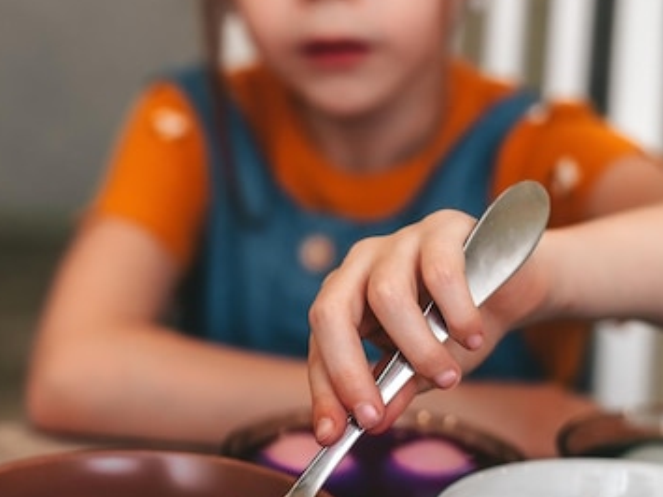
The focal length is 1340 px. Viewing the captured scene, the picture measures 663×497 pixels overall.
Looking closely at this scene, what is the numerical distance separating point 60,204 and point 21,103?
0.91 feet

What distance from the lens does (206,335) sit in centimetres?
126

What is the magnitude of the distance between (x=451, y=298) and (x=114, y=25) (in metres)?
3.03

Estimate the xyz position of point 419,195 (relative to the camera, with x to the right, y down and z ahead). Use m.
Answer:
(0.08, -0.05, 1.20)

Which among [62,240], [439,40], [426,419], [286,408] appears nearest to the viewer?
[426,419]

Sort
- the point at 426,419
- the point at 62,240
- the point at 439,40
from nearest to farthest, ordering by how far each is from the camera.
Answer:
the point at 426,419
the point at 439,40
the point at 62,240

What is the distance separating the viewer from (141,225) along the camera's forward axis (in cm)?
117

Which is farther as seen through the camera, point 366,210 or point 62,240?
point 62,240

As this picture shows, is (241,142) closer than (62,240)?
Yes

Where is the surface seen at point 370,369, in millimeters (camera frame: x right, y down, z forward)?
(15, 47, 525)

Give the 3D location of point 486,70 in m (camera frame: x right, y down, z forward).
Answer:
(0.16, -0.19, 1.44)

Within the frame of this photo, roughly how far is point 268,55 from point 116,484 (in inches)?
23.2

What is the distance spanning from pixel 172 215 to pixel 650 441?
0.59 m

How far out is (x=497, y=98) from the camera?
1247mm

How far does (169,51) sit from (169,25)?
0.07 metres

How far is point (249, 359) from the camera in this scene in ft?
3.13

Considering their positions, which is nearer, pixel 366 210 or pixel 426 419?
pixel 426 419

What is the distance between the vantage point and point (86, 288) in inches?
41.9

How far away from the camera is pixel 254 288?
3.97ft

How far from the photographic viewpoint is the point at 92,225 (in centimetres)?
118

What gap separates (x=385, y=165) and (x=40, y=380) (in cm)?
44

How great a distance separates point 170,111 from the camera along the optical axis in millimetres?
1260

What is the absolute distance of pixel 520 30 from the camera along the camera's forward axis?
143 cm
